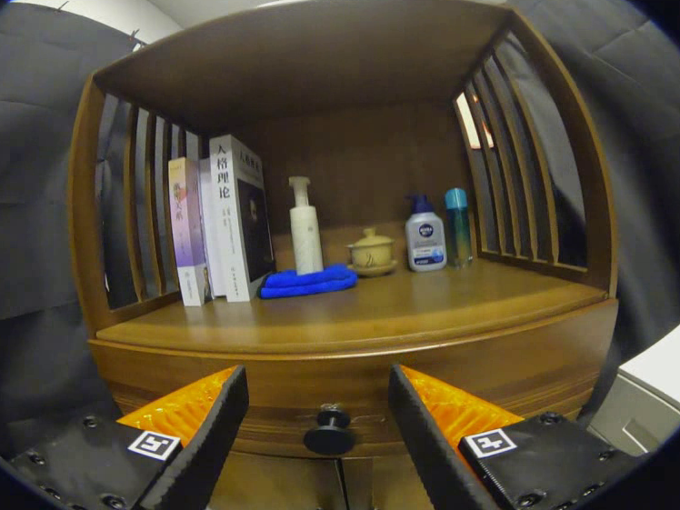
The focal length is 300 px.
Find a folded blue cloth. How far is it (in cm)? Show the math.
Position in the image: (308, 281)
Endpoints: (261, 287), (356, 275)
Size in pixels = sqrt((356 - 261)^2 + (287 - 275)^2) = 96 px
Physical size: about 13.2 cm
Distance from the camera = focal length * physical size / size in pixels = 300 * 13.2 / 96 = 41.2 cm
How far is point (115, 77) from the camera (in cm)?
25.5
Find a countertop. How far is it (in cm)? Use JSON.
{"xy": [443, 300], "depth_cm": 28.6}
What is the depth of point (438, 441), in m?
0.071
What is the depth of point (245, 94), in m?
0.415
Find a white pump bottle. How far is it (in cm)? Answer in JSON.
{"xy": [305, 227], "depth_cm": 45.9}
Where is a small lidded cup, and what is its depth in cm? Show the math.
Position in the image: (372, 253)
Endpoints: (350, 256), (395, 247)
Size in pixels = sqrt((395 - 350)^2 + (256 - 247)^2) = 46 px
Physical size: about 7.6 cm
Distance from the camera = focal length * physical size / size in pixels = 300 * 7.6 / 46 = 49.6 cm
